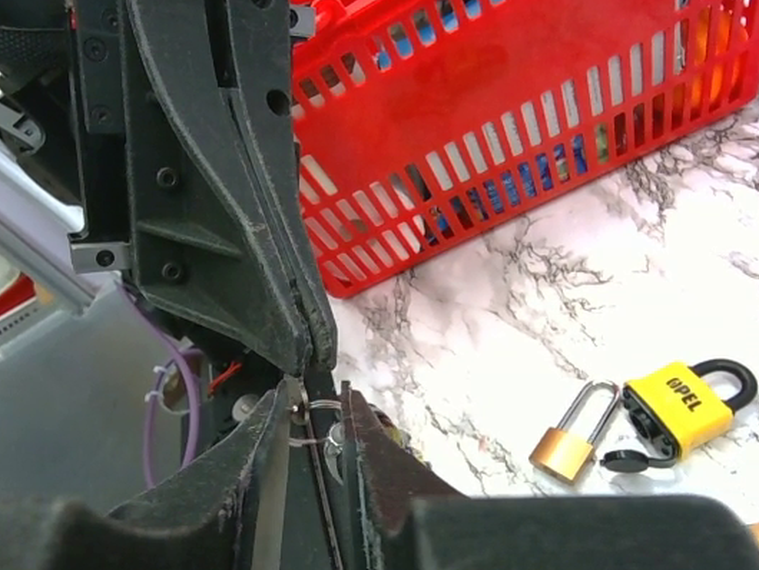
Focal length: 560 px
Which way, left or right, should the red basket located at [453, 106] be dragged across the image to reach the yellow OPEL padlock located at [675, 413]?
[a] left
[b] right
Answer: [b] right
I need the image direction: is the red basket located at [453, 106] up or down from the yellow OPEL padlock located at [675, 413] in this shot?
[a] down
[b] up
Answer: [b] up
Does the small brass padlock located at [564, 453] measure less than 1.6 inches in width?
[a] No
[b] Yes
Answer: [b] Yes
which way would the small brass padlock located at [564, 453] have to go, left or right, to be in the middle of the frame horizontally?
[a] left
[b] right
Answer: [a] left
